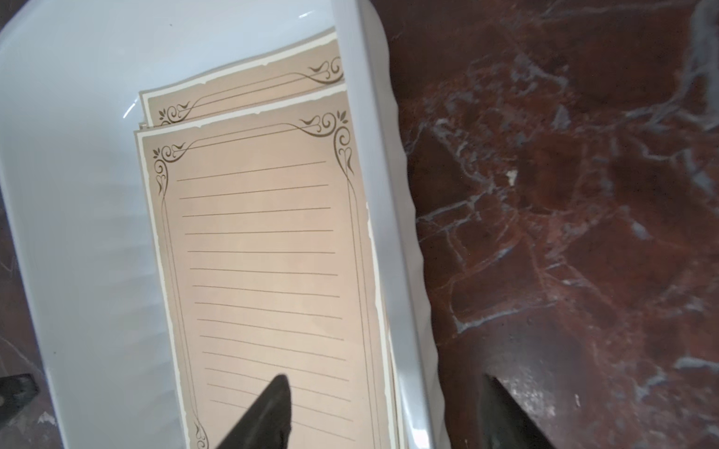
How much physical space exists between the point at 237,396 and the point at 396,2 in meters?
0.261

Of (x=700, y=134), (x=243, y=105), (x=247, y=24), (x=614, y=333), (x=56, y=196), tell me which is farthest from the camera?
(x=56, y=196)

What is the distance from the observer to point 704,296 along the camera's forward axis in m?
0.113

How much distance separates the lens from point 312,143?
0.176 meters

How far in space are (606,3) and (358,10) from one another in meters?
0.102

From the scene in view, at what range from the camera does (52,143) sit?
21.7 cm

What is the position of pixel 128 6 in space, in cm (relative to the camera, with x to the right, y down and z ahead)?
(-11.1, -9.9, 15.7)

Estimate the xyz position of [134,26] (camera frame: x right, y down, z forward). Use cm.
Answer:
(-11.7, -9.8, 17.0)

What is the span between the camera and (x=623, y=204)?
4.71 inches

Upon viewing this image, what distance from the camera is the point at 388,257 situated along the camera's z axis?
0.092 metres

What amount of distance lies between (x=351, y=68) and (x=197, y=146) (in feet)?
0.558

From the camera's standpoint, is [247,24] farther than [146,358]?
No

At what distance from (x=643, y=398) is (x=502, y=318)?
62mm

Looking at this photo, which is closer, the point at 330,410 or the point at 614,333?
the point at 614,333

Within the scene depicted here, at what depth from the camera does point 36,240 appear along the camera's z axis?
0.700 ft

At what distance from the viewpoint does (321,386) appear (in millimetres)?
202

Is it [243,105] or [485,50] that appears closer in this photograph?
[485,50]

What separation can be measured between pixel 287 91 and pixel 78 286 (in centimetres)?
18.9

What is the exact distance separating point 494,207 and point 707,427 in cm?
11.6

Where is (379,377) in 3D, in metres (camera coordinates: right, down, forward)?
(0.012, 0.080, 0.180)

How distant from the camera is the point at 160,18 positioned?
0.541 feet

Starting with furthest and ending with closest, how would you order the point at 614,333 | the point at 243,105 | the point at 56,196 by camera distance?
1. the point at 56,196
2. the point at 243,105
3. the point at 614,333

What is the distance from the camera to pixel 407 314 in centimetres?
9.3
